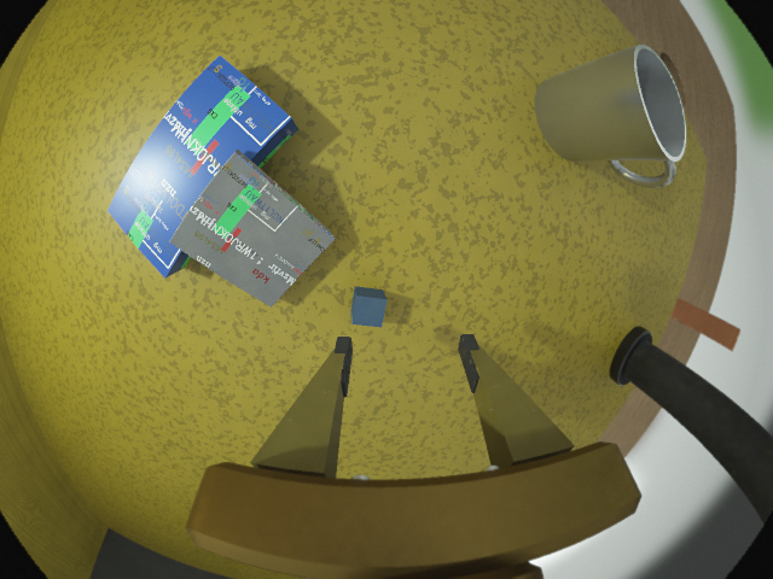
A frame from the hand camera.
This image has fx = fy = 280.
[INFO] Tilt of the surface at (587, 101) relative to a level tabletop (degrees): 90°
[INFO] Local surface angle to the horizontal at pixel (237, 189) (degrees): 23°
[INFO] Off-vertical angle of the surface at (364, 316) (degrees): 90°
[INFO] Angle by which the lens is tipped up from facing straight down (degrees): 21°
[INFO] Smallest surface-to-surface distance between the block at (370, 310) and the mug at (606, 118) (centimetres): 18.2cm
